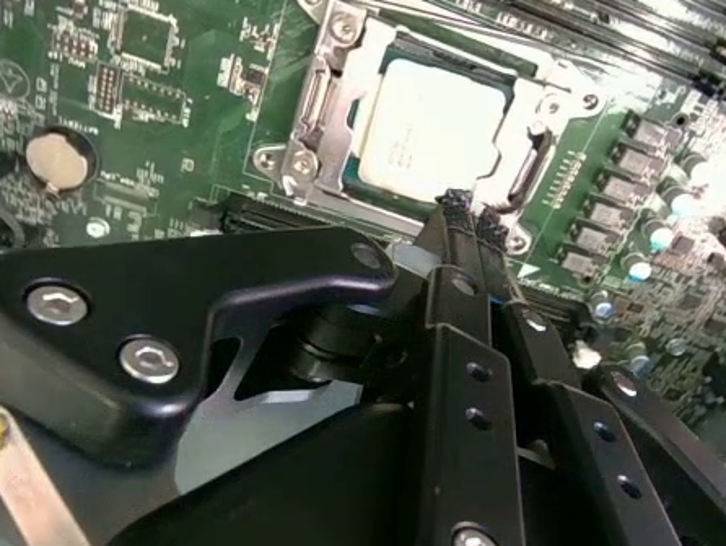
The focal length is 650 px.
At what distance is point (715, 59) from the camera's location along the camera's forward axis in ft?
0.631

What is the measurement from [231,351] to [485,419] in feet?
0.125

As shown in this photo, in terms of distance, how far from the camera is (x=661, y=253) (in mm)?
233

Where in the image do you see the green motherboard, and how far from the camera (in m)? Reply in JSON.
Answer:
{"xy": [135, 44], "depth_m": 0.207}

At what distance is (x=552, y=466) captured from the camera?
0.089 m

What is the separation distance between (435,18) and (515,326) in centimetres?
11.5

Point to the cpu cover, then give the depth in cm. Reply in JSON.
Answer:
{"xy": [316, 87], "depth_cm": 20.4}

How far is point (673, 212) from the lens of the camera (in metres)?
0.223

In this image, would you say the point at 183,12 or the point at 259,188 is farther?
the point at 259,188

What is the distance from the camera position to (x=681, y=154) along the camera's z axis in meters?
0.213

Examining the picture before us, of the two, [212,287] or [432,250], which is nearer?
[212,287]

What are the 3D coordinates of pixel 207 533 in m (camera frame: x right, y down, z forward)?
(-0.014, 0.024, 0.061)

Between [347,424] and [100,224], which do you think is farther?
[100,224]

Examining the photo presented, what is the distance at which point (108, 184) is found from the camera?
0.763 ft

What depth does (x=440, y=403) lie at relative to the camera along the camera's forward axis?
0.081 m

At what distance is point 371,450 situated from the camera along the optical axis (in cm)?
7.9

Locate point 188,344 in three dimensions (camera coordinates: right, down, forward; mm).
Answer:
(-20, 8, 78)

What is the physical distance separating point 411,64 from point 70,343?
15.1 centimetres

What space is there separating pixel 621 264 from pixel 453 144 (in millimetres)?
83
